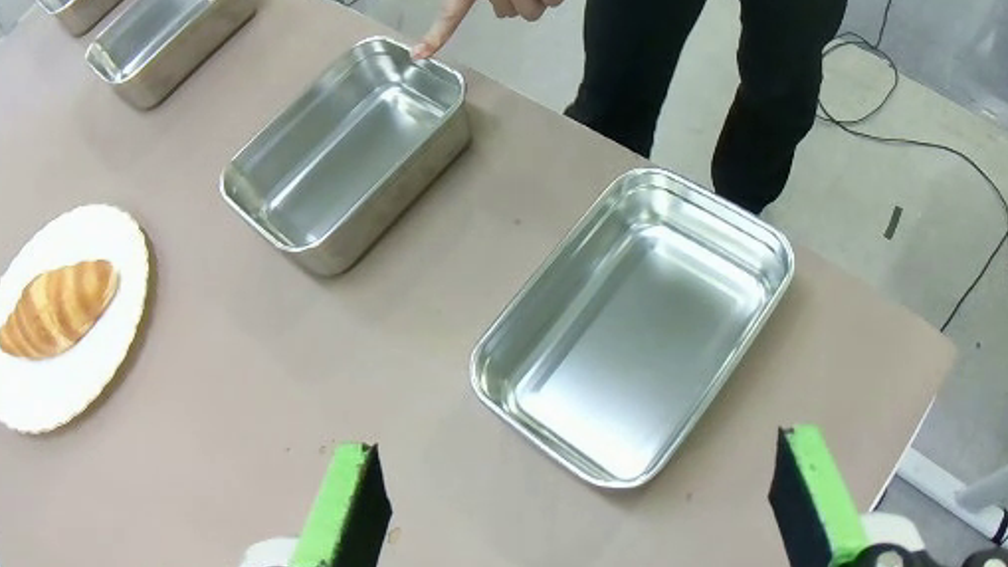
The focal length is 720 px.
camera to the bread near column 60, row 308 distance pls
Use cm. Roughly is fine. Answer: Somewhere near 50 cm.
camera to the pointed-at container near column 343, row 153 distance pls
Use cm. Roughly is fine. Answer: Somewhere near 57 cm.
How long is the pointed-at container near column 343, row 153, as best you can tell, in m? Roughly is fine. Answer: It's about 0.19 m long.
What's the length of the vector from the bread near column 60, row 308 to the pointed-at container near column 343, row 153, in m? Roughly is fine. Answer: I get 0.28 m.
